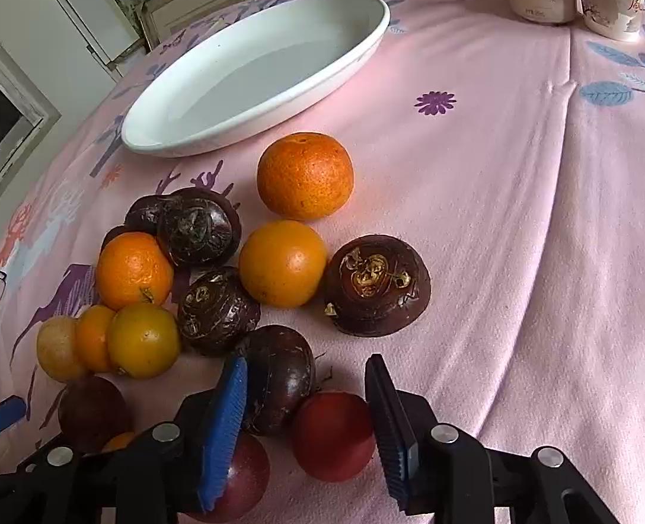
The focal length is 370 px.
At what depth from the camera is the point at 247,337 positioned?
134 millimetres

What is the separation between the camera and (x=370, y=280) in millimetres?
128

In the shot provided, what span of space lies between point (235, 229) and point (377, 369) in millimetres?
110

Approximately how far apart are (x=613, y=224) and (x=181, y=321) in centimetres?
19.5

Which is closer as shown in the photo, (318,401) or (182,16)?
(318,401)

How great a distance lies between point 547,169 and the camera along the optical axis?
0.147 metres

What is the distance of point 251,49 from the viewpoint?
34.7 cm

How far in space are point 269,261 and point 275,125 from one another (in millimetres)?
142

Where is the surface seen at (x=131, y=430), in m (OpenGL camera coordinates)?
(-0.094, -0.083, -0.149)

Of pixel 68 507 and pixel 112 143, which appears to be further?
pixel 112 143

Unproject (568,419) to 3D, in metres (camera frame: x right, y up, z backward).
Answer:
(0.083, -0.051, -0.093)

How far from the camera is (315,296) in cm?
15.8

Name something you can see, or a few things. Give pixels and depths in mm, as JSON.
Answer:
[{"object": "red tomato", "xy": [334, 434], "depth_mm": 102}, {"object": "pink tablecloth", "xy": [571, 236], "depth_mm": 126}]

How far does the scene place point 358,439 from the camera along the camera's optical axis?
10.2 cm

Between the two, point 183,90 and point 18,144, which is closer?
point 183,90

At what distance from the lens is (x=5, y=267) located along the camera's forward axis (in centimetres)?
33.4

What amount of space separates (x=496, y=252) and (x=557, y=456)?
91 millimetres

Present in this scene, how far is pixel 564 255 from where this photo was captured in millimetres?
124
